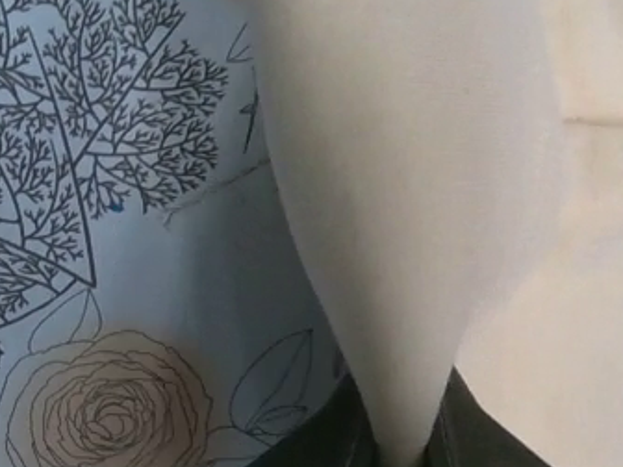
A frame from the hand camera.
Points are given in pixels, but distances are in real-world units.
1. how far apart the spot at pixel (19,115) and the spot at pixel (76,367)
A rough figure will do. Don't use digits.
Two inches
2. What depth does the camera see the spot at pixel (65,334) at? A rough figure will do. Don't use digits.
Six inches
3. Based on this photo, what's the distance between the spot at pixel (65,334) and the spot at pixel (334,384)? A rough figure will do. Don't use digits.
Two inches
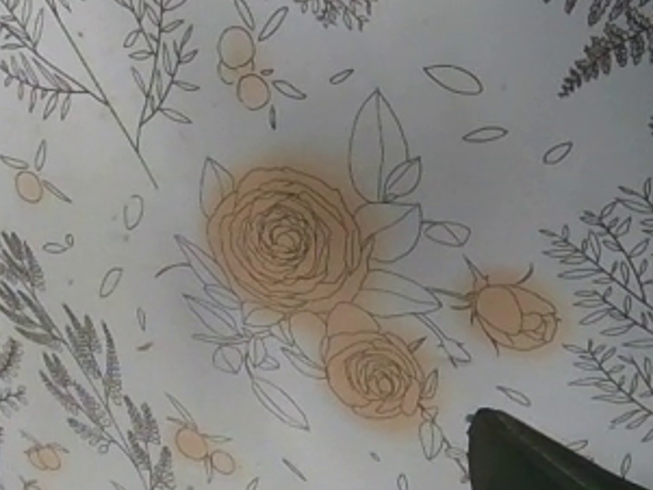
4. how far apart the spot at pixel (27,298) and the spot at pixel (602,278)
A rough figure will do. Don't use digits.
Six inches
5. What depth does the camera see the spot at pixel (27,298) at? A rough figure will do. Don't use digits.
Ten inches
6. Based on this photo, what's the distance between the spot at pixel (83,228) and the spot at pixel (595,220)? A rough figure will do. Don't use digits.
Five inches
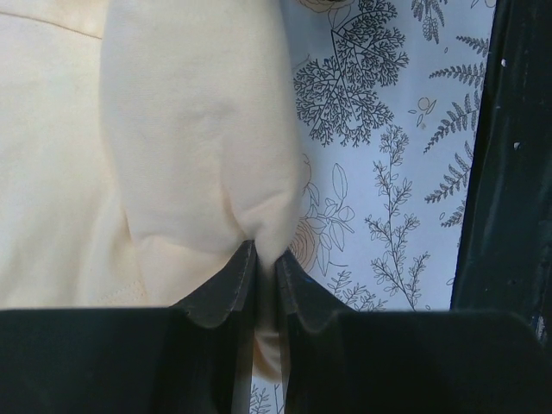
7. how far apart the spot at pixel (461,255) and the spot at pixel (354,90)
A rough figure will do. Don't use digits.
Five inches
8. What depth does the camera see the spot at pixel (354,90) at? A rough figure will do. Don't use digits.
Seven inches
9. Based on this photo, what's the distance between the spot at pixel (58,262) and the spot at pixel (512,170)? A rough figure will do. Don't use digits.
Ten inches
